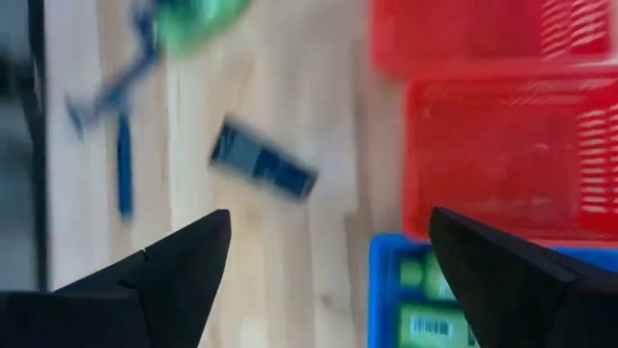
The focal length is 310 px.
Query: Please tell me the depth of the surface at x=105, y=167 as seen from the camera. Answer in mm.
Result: Estimated at 316 millimeters.
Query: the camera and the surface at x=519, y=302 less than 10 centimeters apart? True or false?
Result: true
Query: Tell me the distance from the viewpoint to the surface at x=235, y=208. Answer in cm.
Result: Somewhere near 29.2 centimeters.
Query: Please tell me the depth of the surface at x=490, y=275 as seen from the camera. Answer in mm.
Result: The camera is 78 millimeters from the surface at x=490, y=275.
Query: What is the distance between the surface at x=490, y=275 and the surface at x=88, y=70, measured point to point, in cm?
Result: Just about 38.9 centimeters.
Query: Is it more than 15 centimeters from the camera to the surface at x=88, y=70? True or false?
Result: true
